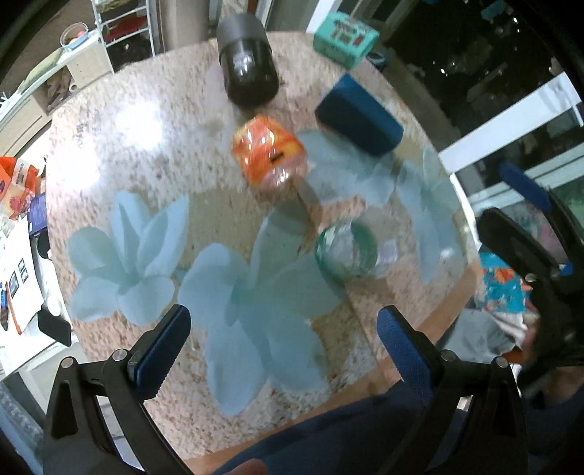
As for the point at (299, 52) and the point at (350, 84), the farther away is the point at (299, 52).
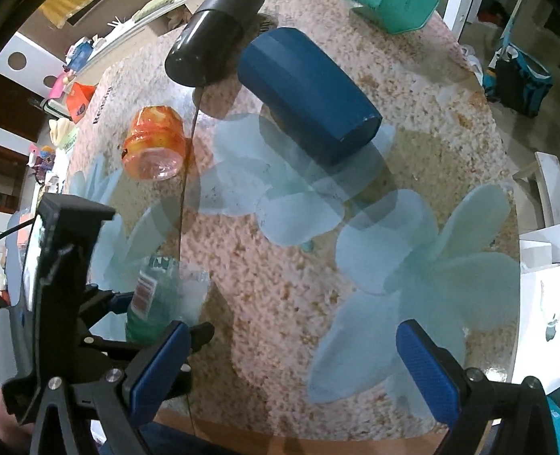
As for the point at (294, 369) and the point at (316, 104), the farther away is the point at (294, 369).
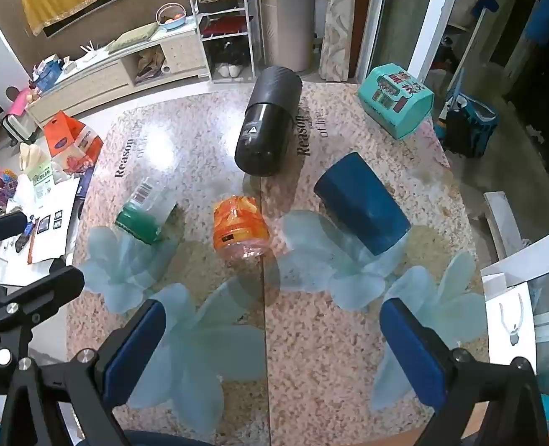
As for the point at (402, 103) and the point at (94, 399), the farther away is the point at (402, 103).
